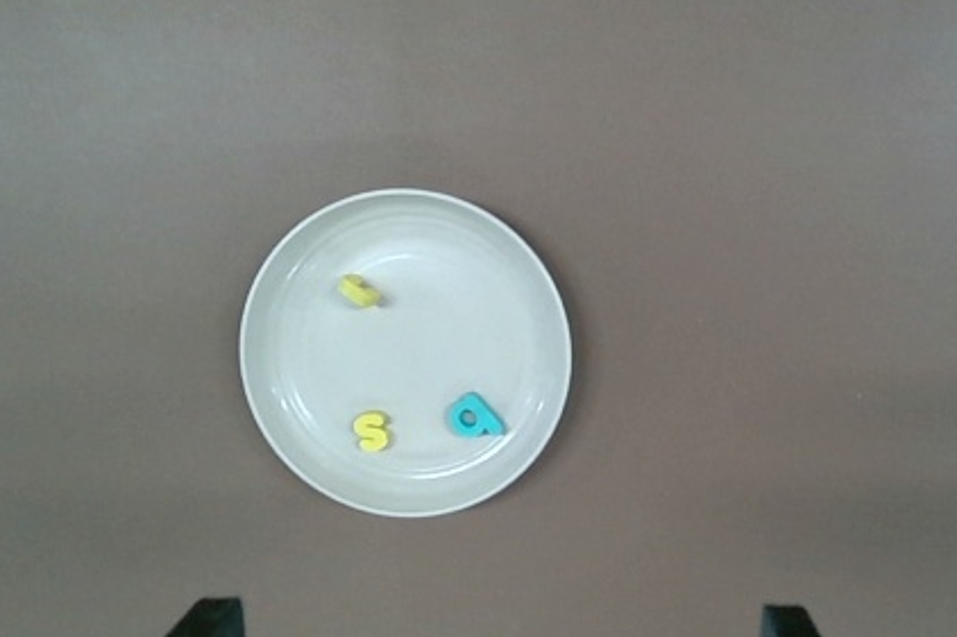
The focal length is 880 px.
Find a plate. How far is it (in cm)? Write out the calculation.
Pixel: (459, 357)
Opposite edges: (241, 352), (570, 352)
Apparent span = 570 - 241 = 329 px
Actual span ≈ 19.9 cm
Distance from the camera = focal length · actual span / apparent span = 880 · 19.9 / 329 = 53.2 cm
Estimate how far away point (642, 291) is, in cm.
53.5
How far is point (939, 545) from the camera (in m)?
0.547
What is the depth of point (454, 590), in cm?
56.5
